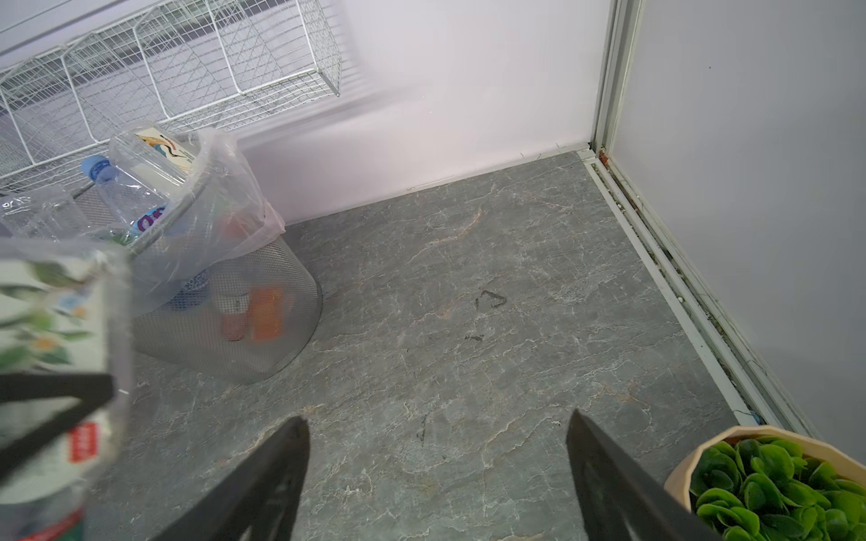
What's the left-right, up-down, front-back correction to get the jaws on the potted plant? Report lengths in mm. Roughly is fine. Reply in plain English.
The end effector reaches the potted plant with its fingertips after moving 226 millimetres to the right, 132 millimetres down and 55 millimetres forward.
